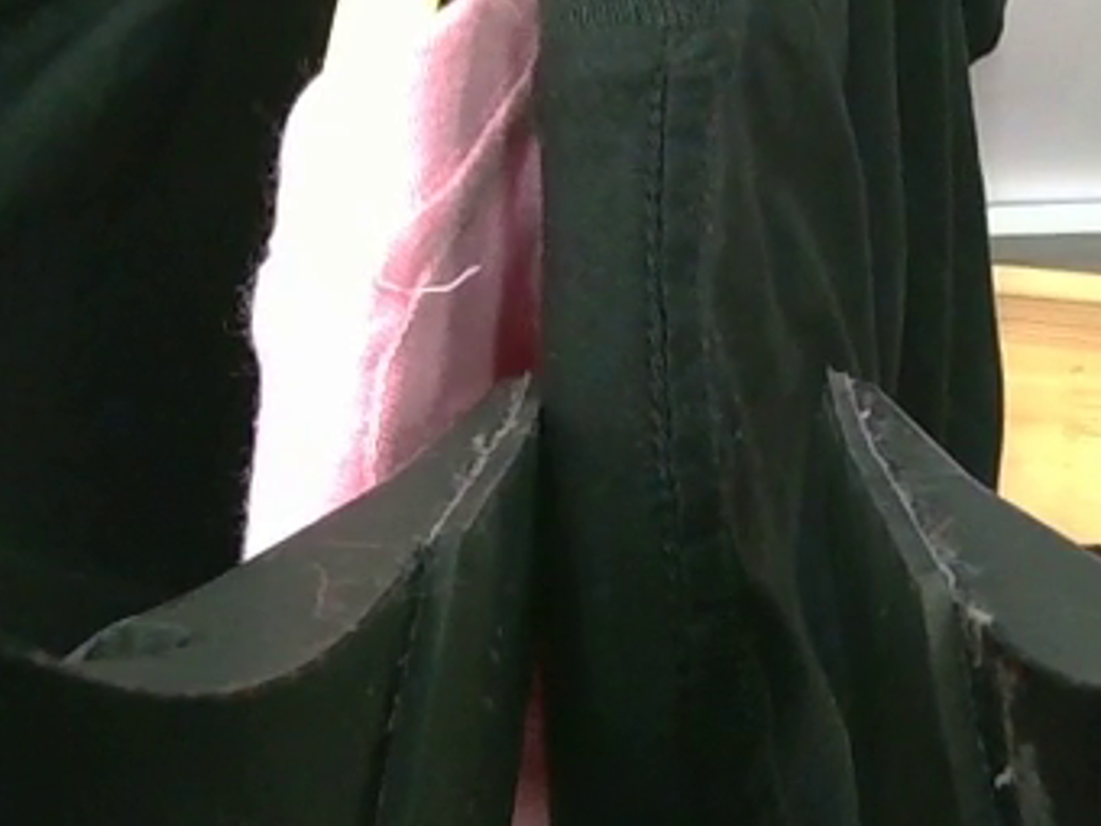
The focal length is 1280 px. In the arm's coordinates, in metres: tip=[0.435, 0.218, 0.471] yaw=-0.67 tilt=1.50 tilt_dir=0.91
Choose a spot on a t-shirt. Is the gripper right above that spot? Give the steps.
T-shirt: pixel (678, 102)
Spot straight below the gripper: (683, 406)
Error right in the picture ≈ 0.004 m
Error up in the picture ≈ 0.018 m
Picture right, in the arm's axes = (cos(yaw), sin(yaw)) = (cos(-0.67), sin(-0.67)) = (0.784, -0.621)
Picture up, in the arm's axes = (-sin(yaw), cos(yaw)) = (0.621, 0.784)
Move = error right × picture right + error up × picture up = 0.004 × (0.784, -0.621) + 0.018 × (0.621, 0.784) = (0.014, 0.012) m
Goal = tip + move = (0.435, 0.218) + (0.014, 0.012) = (0.449, 0.230) m
Length of the move = √(0.014² + 0.012²) = 0.018 m
Lined up (within 0.02 m)? 0.018 < 0.02, so yes
